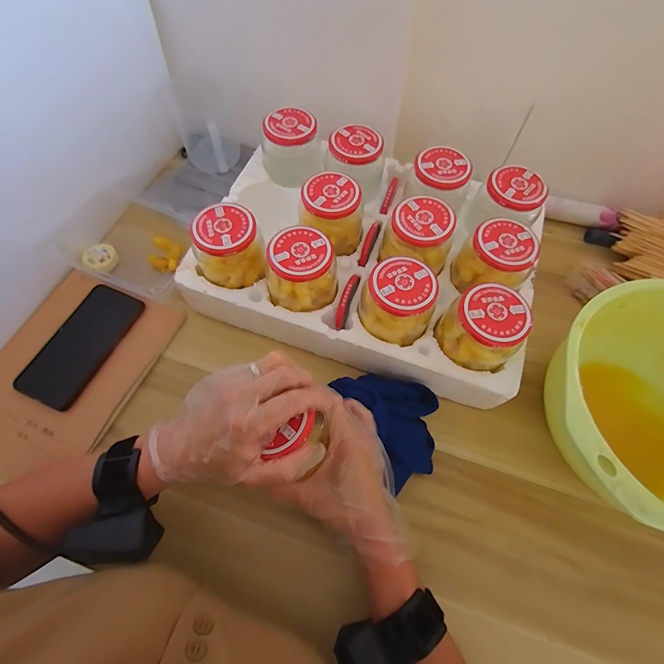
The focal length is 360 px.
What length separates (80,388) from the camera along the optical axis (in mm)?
441

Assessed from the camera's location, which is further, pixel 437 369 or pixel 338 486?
pixel 437 369

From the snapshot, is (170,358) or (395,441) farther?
(170,358)

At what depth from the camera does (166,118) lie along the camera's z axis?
56.2 cm

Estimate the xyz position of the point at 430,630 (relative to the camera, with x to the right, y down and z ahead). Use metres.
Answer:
(0.080, 0.243, 0.296)

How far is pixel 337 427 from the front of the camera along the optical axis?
1.108 feet

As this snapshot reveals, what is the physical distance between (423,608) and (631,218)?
581 millimetres

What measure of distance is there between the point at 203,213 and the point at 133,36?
0.27m

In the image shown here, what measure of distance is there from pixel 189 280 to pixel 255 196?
160 mm

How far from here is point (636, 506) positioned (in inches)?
11.37

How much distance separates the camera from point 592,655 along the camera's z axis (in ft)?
1.15

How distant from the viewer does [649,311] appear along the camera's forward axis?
41.5 cm

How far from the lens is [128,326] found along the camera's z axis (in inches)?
18.95

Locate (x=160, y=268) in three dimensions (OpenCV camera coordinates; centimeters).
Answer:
(-24.1, -8.9, 51.0)

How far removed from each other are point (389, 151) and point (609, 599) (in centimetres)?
59.5

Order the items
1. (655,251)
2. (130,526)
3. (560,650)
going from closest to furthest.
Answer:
(130,526)
(560,650)
(655,251)

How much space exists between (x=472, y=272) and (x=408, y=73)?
0.28 metres

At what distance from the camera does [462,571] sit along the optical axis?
37.0 centimetres

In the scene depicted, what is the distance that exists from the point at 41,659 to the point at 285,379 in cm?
20.7

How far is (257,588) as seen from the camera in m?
0.36

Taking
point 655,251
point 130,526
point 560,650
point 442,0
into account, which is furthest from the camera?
point 655,251

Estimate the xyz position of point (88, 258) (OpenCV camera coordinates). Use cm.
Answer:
(-34.0, -10.1, 50.7)

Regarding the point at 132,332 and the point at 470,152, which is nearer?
the point at 132,332
